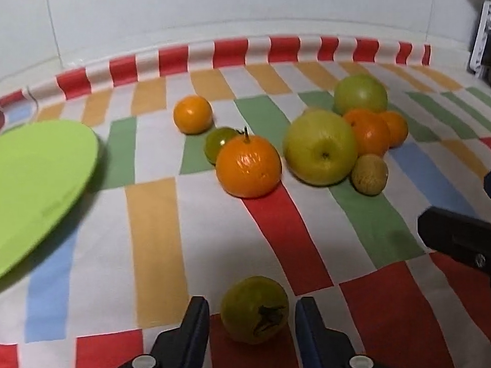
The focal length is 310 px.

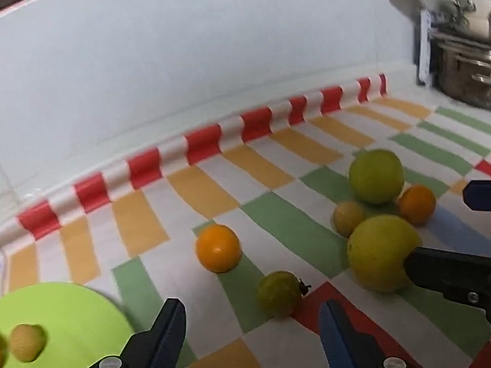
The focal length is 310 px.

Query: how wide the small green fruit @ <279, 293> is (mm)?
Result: 29 mm
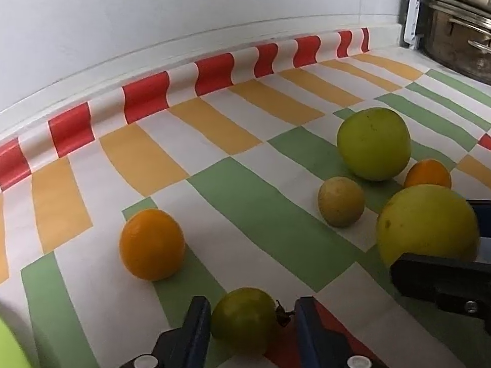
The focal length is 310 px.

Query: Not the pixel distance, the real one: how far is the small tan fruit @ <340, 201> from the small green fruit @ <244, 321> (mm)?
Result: 84 mm
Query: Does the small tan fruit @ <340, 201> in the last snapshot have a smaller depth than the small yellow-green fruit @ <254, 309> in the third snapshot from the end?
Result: No
